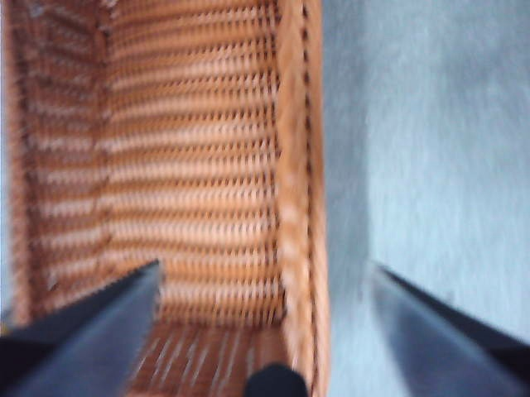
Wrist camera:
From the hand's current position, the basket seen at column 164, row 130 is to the left.
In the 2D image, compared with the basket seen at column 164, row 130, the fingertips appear lower.
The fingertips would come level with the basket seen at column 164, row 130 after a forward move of 5.7 inches.
